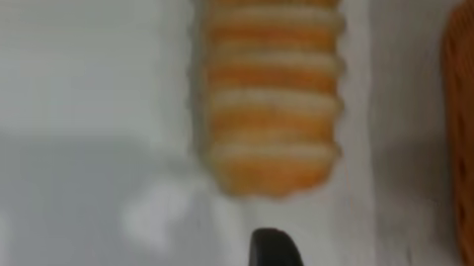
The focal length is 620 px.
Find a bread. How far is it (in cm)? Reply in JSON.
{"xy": [272, 67], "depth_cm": 26.7}
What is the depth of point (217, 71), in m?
0.274
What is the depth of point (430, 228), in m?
0.309
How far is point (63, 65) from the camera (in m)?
0.290
